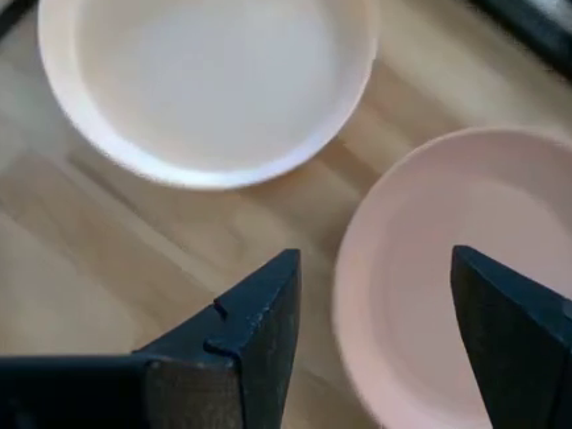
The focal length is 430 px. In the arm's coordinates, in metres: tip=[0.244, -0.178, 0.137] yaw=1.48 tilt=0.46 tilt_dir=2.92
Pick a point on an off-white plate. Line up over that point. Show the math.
Off-white plate: at (207, 50)
Going straight down, the gripper lands at: (342, 248)
Offset right in the image ~ -0.081 m
Offset up in the image ~ 0.118 m
Image right, in the arm's axes = (cos(yaw), sin(yaw)) = (cos(1.48), sin(1.48)) = (0.091, 0.996)
Image up, in the arm's axes = (-sin(yaw), cos(yaw)) = (-0.996, 0.091)
Move = offset right * image right + offset up * image up = -0.081 * (0.091, 0.996) + 0.118 * (-0.996, 0.091) = (-0.125, -0.070) m
Target = tip + move = (0.244, -0.178) + (-0.125, -0.070) = (0.119, -0.248) m
Distance to move = sqrt((-0.125)**2 + (-0.070)**2) = 0.143 m
Already lined up (within 0.02 m)? 0.143 >= 0.02, so no
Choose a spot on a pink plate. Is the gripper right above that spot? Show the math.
Pink plate: at (494, 190)
Going straight down, the gripper lands at: (342, 248)
Offset right in the image ~ 0.098 m
Offset up in the image ~ 0.035 m
Image right, in the arm's axes = (cos(yaw), sin(yaw)) = (cos(1.48), sin(1.48)) = (0.091, 0.996)
Image up, in the arm's axes = (-sin(yaw), cos(yaw)) = (-0.996, 0.091)
Move = offset right * image right + offset up * image up = 0.098 * (0.091, 0.996) + 0.035 * (-0.996, 0.091) = (-0.026, 0.101) m
Target = tip + move = (0.244, -0.178) + (-0.026, 0.101) = (0.218, -0.077) m
Distance to move = sqrt((-0.026)**2 + 0.101**2) = 0.104 m
Lined up (within 0.02 m)? 0.104 >= 0.02, so no
